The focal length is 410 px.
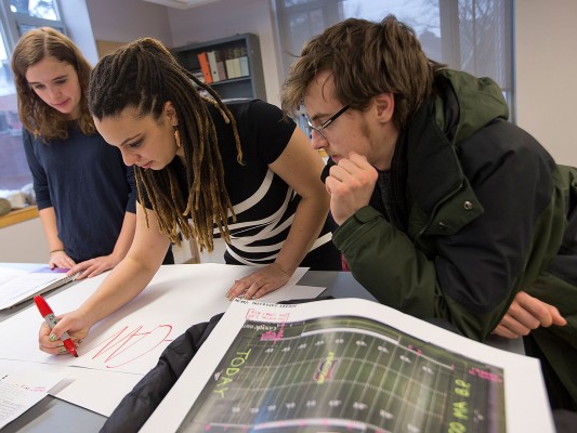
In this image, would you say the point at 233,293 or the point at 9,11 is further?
the point at 9,11

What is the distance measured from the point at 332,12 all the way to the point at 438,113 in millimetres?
3970

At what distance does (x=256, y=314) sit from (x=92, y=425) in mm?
302

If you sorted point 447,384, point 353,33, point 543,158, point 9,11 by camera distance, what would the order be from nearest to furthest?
point 447,384, point 543,158, point 353,33, point 9,11

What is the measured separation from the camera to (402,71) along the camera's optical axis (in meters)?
0.80

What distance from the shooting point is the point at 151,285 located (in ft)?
3.80

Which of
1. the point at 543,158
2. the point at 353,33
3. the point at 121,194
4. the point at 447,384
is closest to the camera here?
the point at 447,384

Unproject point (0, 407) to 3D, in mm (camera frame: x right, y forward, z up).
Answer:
(-485, 693, -322)

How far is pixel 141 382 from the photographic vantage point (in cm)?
63

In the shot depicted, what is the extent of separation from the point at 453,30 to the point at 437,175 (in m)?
3.76

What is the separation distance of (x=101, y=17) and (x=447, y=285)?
4.47 meters

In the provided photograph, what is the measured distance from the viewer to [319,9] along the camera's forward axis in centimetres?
427

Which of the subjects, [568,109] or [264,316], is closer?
[264,316]

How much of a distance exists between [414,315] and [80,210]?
1346mm

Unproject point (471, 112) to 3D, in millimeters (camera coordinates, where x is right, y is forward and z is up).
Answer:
(321, 724, 184)

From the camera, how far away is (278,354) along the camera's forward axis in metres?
0.60

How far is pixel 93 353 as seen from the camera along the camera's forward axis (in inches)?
33.4

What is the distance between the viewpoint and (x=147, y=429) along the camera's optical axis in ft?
1.77

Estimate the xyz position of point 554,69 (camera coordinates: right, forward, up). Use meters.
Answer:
(2.31, 3.57, 1.27)

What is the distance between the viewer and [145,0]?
4.24 meters

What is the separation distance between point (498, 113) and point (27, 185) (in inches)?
144

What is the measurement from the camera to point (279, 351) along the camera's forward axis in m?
0.61

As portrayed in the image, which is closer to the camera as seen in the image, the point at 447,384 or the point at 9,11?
the point at 447,384
